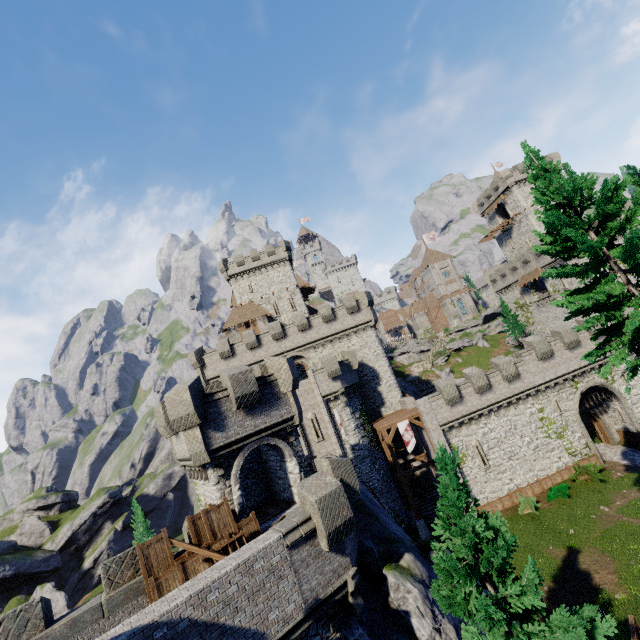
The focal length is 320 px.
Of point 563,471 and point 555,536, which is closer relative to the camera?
point 555,536

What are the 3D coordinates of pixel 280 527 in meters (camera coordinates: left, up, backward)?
(1.44, -7.55, -11.64)

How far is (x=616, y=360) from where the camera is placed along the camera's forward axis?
1188cm

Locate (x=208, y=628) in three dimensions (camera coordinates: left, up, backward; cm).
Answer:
(324, -898, -931)

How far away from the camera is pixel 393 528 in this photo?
16.3 metres

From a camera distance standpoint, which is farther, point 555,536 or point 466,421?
point 466,421

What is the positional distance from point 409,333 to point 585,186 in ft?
222

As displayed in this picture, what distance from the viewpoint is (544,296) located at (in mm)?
51562

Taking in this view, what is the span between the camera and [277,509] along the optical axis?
1733cm

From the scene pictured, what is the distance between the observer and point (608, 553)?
1928 centimetres

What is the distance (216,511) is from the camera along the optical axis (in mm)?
13883

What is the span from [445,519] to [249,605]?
6.71 meters

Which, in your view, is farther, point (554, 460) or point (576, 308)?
point (554, 460)

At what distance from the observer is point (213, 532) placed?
13438 millimetres

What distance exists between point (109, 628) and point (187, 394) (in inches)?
323

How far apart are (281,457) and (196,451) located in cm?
486

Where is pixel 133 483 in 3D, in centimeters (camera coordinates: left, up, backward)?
(4018, -3522, -6894)

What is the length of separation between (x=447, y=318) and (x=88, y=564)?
3227 inches

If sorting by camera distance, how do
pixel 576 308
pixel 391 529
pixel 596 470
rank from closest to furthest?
pixel 576 308, pixel 391 529, pixel 596 470

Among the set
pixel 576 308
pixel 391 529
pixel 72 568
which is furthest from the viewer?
pixel 72 568

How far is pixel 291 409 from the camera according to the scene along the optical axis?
17.6 meters

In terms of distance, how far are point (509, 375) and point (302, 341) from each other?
2065 centimetres

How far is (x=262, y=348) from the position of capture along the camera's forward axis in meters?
35.7
